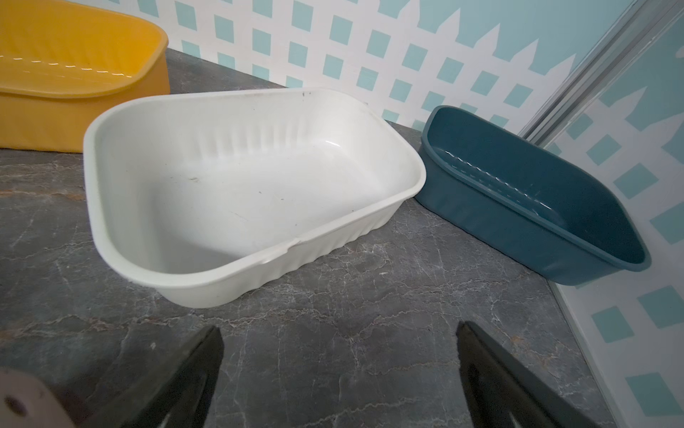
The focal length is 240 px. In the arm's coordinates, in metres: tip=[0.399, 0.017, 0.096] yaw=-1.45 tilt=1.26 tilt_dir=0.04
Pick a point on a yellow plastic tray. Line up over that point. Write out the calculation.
Yellow plastic tray: at (84, 60)
Where the gripper would land: (305, 388)
Offset right in the image ≈ -0.307 m
Offset up in the image ≈ 0.291 m
Image right, in the arm's axes = (cos(yaw), sin(yaw)) = (cos(-1.45), sin(-1.45)) = (0.121, -0.993)
Image up, in the arm's axes = (-sin(yaw), cos(yaw)) = (0.993, 0.121)
Move = offset right × image right + offset up × image up = -0.307 × (0.121, -0.993) + 0.291 × (0.993, 0.121) = (0.252, 0.340) m
Goal = tip + move = (0.399, 0.017) + (0.252, 0.340) = (0.651, 0.357) m
Distance to move = √(0.252² + 0.340²) = 0.423 m
Lined up before moving (within 0.02 m)? 0.423 ≥ 0.02, so no
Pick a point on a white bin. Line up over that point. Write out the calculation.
White bin: at (236, 183)
Where the gripper would land: (305, 388)
Offset right in the image ≈ -0.087 m
Offset up in the image ≈ 0.154 m
Image right, in the arm's axes = (cos(yaw), sin(yaw)) = (cos(-1.45), sin(-1.45)) = (0.121, -0.993)
Image up, in the arm's axes = (-sin(yaw), cos(yaw)) = (0.993, 0.121)
Move = offset right × image right + offset up × image up = -0.087 × (0.121, -0.993) + 0.154 × (0.993, 0.121) = (0.142, 0.105) m
Goal = tip + move = (0.399, 0.017) + (0.142, 0.105) = (0.541, 0.122) m
Distance to move = √(0.142² + 0.105²) = 0.177 m
Lined up before moving (within 0.02 m)? 0.177 ≥ 0.02, so no
